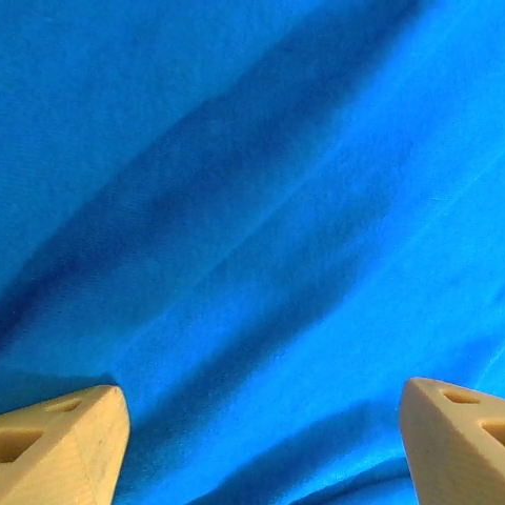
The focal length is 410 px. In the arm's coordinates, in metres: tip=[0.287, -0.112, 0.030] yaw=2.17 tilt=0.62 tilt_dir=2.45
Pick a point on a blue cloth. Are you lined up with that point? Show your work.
Blue cloth: pixel (253, 215)
Going straight down, the gripper lands at: (237, 380)
Error right in the image ≈ 0.003 m
Error up in the image ≈ 0.042 m
Image right, in the arm's axes = (cos(yaw), sin(yaw)) = (cos(2.17), sin(2.17)) = (-0.564, 0.826)
Image up, in the arm's axes = (-sin(yaw), cos(yaw)) = (-0.826, -0.564)
Move = error right · image right + error up · image up = 0.003 · (-0.564, 0.826) + 0.042 · (-0.826, -0.564) = (-0.036, -0.021) m
New position = tip + move = (0.287, -0.112) + (-0.036, -0.021) = (0.251, -0.133) m
Distance to move = √((-0.036)² + (-0.021)²) = 0.042 m
Lined up (within 0.02 m)? 0.042 ≥ 0.02, so no
